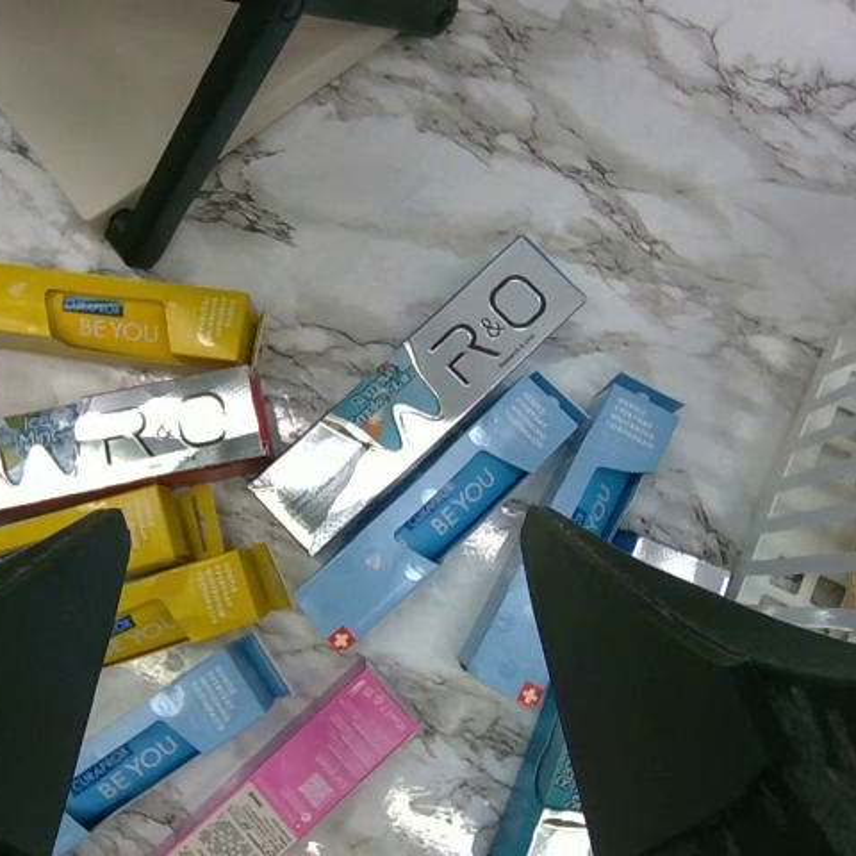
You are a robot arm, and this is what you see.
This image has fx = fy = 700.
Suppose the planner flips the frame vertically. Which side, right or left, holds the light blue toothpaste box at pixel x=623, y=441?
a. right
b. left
a
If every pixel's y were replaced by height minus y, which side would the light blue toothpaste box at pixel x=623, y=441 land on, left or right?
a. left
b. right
b
